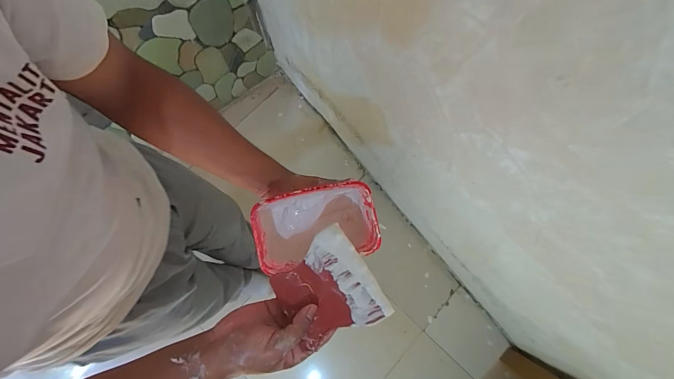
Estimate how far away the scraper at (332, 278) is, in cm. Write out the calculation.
Endpoints: (318, 233), (375, 323)
Real size ≈ 12.6 cm
Apparent size = sqrt((375 - 318)^2 + (323 - 233)^2) = 107 px
Focal length ≈ 310 px
Distance from the camera = focal length * real size / apparent size = 310 * 12.6 / 107 = 36.5 cm
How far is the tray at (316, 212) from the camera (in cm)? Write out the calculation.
Endpoints: (253, 239), (376, 213)
Real size ≈ 17.4 cm
Apparent size = sqrt((376 - 253)^2 + (239 - 213)^2) = 126 px
Distance from the camera = focal length * real size / apparent size = 310 * 17.4 / 126 = 42.8 cm
